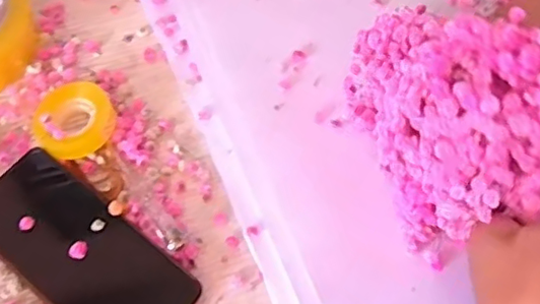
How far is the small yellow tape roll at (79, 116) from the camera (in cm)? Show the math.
Opposite edges: (31, 121), (116, 121)
True size: about 6.4 cm
Size in pixels = 116 - 31 = 85 px
Focal length: about 600 px
Distance = focal length * true size / size in pixels = 600 * 6.4 / 85 = 45.2 cm
